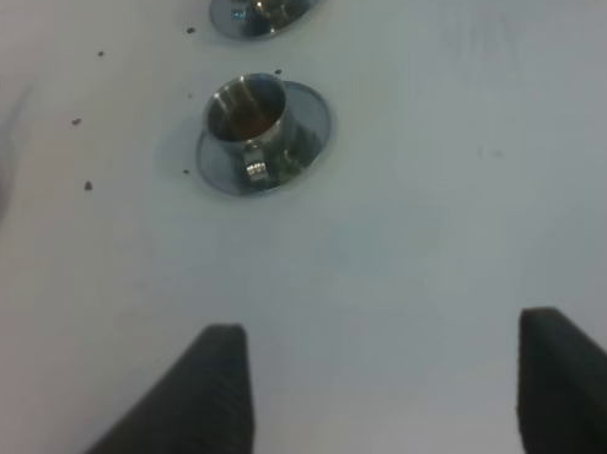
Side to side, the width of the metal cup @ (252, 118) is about 4.8 cm.
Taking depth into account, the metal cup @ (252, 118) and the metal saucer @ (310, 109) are 4.7 cm apart.
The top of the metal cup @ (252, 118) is 5.3 cm above the work surface.
